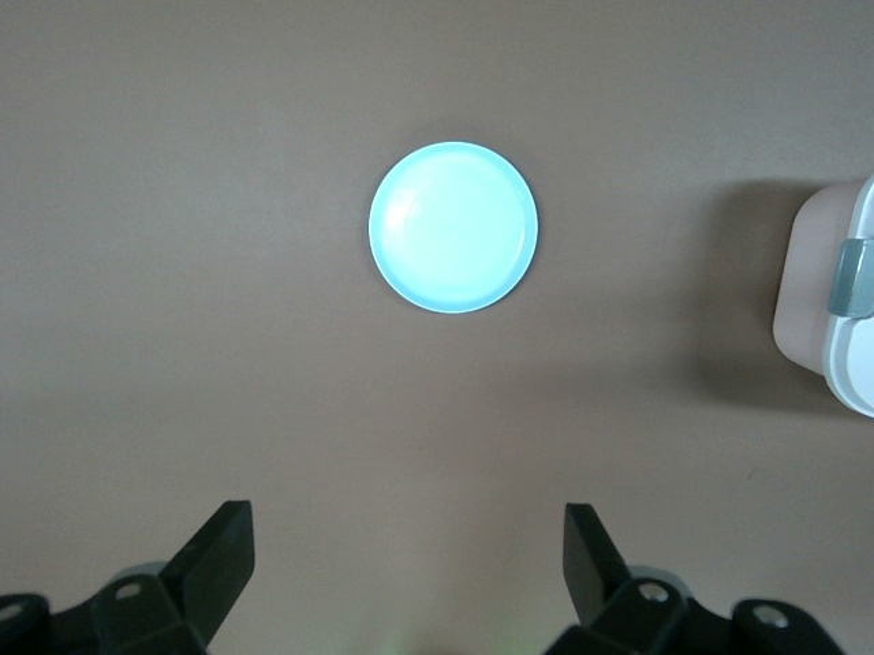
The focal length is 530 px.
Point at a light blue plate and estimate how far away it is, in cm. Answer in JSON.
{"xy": [454, 212], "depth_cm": 59.1}
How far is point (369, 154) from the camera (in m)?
0.591
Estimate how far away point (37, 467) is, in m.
0.678
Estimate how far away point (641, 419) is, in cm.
62.5
